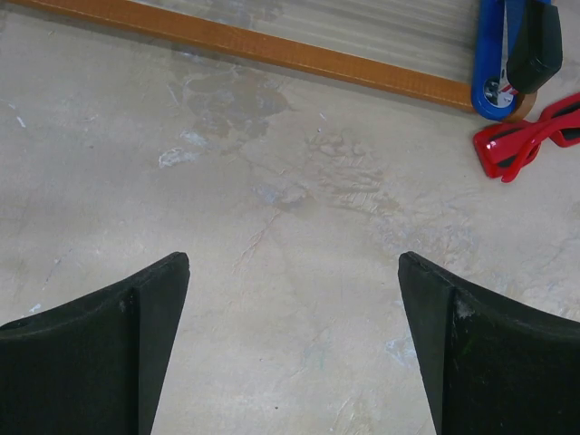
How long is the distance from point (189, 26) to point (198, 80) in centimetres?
3.9

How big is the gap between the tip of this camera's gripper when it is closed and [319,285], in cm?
14.9

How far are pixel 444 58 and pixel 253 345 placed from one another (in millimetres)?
302

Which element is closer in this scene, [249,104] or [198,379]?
[198,379]

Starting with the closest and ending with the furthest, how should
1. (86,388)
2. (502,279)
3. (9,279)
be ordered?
1. (86,388)
2. (9,279)
3. (502,279)

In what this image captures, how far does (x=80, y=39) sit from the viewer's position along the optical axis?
279mm

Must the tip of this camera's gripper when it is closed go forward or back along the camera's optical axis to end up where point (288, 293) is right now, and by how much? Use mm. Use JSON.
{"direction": "forward", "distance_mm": 139}

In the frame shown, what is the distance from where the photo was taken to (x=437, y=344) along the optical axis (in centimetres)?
11.1

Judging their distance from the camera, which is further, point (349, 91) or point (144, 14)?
point (349, 91)

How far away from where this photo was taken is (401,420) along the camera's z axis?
29.4 cm

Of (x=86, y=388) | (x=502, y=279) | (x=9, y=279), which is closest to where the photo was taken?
(x=86, y=388)

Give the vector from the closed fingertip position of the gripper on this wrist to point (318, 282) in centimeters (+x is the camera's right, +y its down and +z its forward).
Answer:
(2.0, 3.3, 14.3)

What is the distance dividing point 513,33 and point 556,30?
0.092 feet

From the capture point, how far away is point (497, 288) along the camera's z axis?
316 millimetres

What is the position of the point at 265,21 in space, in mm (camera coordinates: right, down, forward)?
(-26, -172, 302)

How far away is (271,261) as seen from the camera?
0.946ft

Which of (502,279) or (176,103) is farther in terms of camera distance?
(502,279)

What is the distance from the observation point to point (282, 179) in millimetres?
295

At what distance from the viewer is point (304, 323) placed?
0.947ft

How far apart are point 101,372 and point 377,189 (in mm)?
259

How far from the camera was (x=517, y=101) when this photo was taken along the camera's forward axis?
29.6 cm

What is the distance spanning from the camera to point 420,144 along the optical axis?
1.034 feet

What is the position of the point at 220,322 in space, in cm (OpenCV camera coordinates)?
(-5.9, 7.8, 27.9)

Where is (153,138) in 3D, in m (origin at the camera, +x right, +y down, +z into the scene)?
(-0.113, -0.067, 0.282)

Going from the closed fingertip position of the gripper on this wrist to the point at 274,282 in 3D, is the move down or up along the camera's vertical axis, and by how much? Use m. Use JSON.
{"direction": "down", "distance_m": 0.033}

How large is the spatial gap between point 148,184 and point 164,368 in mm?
189

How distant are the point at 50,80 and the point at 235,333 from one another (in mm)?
245
